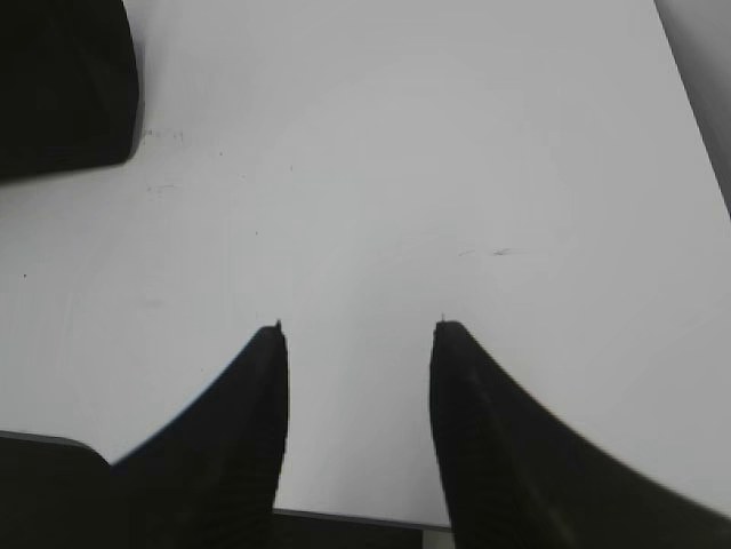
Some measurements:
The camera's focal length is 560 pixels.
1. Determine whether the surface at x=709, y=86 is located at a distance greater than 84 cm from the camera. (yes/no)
no
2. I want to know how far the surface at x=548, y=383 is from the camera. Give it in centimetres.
Somewhere near 34.2 cm.
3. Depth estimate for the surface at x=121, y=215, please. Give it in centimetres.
39.7 cm.
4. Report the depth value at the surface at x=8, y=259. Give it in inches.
Close to 14.8 in.
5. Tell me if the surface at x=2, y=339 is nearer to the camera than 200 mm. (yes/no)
no
